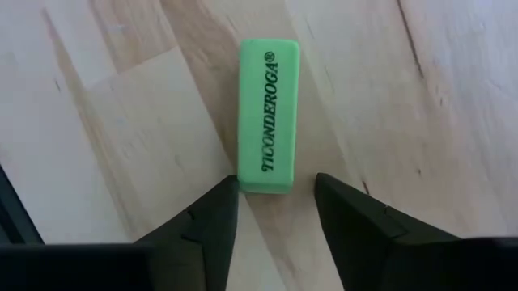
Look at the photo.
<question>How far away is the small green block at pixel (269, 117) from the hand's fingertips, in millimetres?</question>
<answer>34 millimetres</answer>
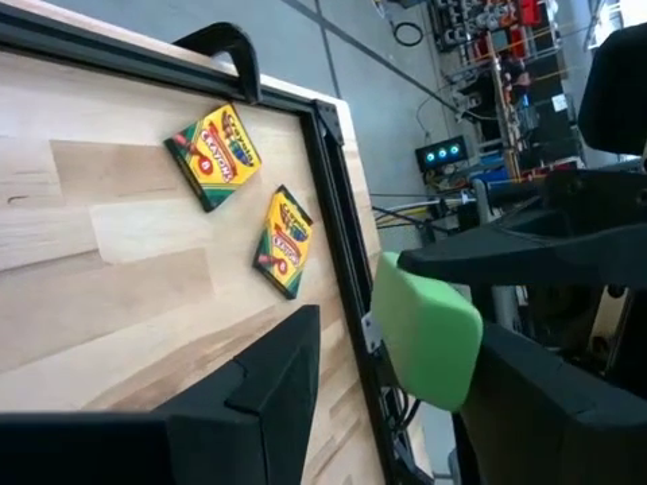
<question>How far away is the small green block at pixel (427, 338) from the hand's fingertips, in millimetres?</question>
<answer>27 millimetres</answer>
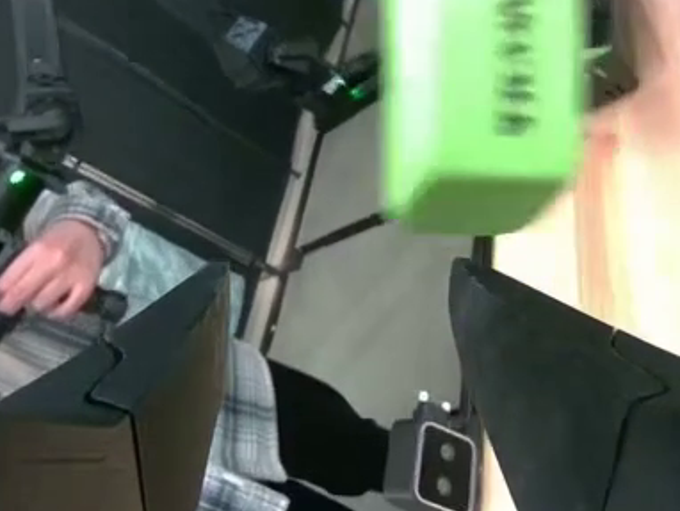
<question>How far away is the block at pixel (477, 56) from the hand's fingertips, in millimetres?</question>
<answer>57 millimetres</answer>
